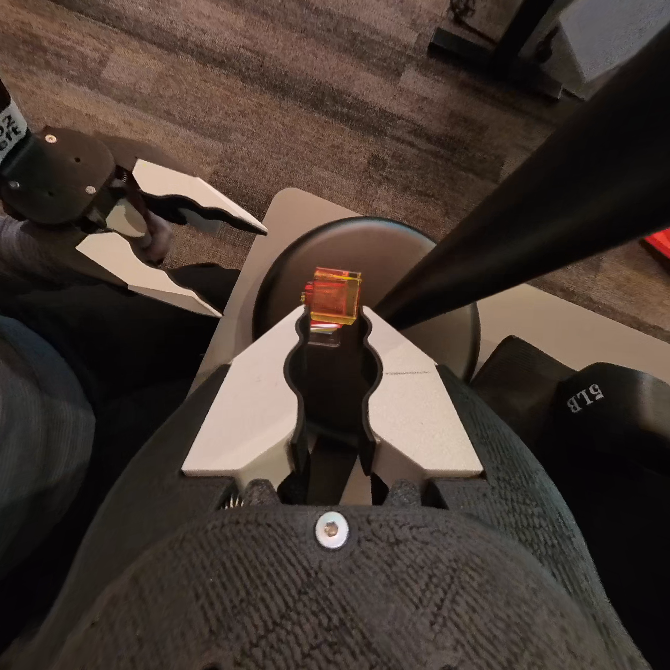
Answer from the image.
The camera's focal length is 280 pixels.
- Quick one: the point at <57, 168> or the point at <229, 234>, which is farther out from the camera?
- the point at <229, 234>
- Please report the distance between the lens and the point at <199, 419>. Roughly is fine.
- around 8 centimeters
- What depth would a depth sensor at the camera report for the point at <296, 109>? Roughly is fine.
- around 106 centimeters
- Work out whether the point at <240, 120> or the point at <57, 434> is the more distant one.
- the point at <240, 120>
- In three-dimensional space, how far apart are the point at <57, 434> and the point at <199, 419>? Roughly is fine.
- around 40 centimeters
- What distance separates the point at <630, 30> from the camera? Roughly is fine.
- around 83 centimeters
- Any idea how far the point at <630, 30> is from the point at <240, 120>? Roughly is fine.
- around 124 centimeters
- Please determine how far apart the point at <296, 109> and the point at <229, 234> are. Roughly is fine.
- around 54 centimeters
